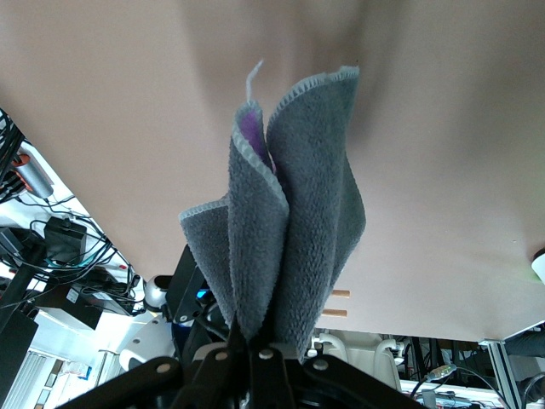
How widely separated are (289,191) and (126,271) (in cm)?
97.2

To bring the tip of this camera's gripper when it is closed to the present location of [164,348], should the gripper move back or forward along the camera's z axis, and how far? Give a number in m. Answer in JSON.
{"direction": "forward", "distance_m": 0.196}

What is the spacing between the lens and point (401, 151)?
45.6cm

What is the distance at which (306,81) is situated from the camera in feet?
0.510

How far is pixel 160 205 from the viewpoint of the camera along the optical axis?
636 mm

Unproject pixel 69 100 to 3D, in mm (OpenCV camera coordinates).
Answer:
(-290, -148, 461)

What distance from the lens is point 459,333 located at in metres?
0.969

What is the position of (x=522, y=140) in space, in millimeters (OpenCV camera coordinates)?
(315, -84, 415)

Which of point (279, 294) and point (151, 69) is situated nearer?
point (279, 294)

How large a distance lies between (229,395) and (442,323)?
38.89 inches

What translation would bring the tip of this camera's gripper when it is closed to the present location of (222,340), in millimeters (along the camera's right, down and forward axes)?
(-40, 71, 156)

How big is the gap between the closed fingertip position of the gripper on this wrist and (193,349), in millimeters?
178

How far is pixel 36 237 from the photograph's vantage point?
2.808ft

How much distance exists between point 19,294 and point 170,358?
1.029 metres

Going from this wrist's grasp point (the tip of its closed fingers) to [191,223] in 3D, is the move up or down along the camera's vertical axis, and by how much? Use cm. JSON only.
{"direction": "up", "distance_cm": 5.0}

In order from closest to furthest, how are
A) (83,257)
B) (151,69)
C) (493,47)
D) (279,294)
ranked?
1. (279,294)
2. (493,47)
3. (151,69)
4. (83,257)

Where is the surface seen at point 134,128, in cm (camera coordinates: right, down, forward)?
(-20.7, -11.5, 48.7)

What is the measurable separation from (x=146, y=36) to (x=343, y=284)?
658 millimetres

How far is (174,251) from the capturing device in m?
0.781

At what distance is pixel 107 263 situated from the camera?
37.68 inches

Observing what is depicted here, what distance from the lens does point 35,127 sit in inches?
20.14

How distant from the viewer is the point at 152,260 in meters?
0.837

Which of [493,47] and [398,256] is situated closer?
[493,47]

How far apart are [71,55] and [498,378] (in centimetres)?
145.9

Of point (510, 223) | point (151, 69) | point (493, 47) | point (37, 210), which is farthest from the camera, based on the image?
point (37, 210)

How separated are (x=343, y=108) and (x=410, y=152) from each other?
0.334 metres

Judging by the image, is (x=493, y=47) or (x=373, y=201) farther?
(x=373, y=201)
